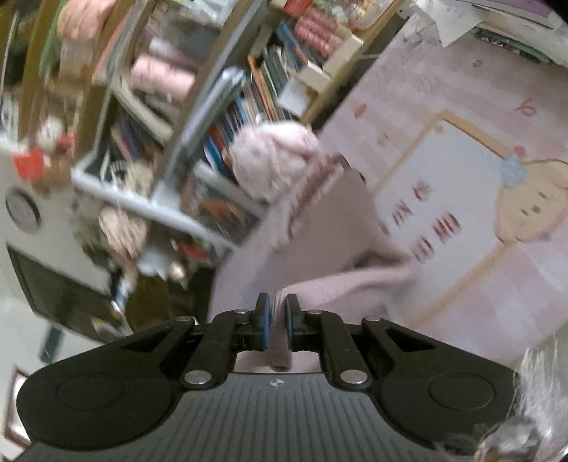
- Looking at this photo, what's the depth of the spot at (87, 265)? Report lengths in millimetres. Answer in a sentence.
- From the viewpoint of this photo, the spot at (87, 265) is 1486 millimetres away.
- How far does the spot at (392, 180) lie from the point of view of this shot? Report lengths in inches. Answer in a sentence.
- The estimated depth of the spot at (392, 180) from the camera is 13.4 inches.
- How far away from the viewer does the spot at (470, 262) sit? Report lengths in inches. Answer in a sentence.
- From the viewpoint of this photo, the spot at (470, 262) is 7.8 inches away.
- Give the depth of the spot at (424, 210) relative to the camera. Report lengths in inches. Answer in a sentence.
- In this image, the depth of the spot at (424, 210) is roughly 10.7 inches.
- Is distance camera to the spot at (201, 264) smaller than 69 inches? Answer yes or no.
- Yes.
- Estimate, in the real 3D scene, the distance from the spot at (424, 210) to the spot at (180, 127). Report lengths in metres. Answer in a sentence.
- distance from the spot at (424, 210) to the spot at (180, 127) is roughly 0.609 metres
